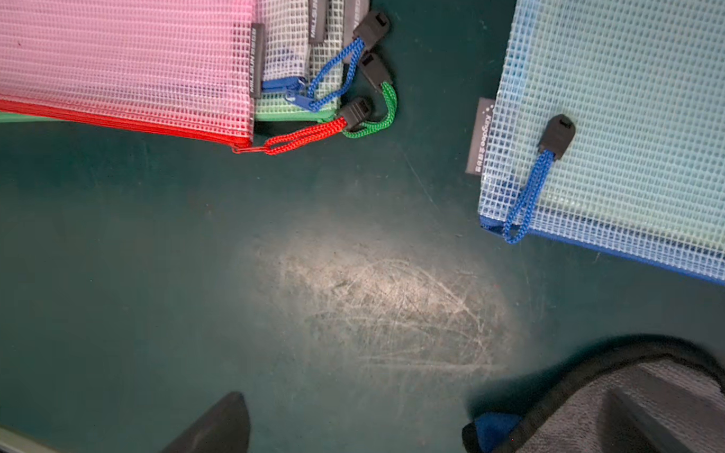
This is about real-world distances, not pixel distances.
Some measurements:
pixel (479, 381) to pixel (322, 211) dist:
14.1 cm
depth margin pixel (282, 442) over pixel (479, 381):
6.5 cm
farther object (pixel (125, 376) | pixel (612, 71)):
pixel (125, 376)
pixel (36, 285) depth value:
32.5 cm
pixel (517, 253) or pixel (322, 211) in front:
pixel (517, 253)
measured distance pixel (517, 253) to pixel (612, 71):
9.7 cm
spatial distance pixel (282, 442) to pixel (36, 285):
23.1 cm
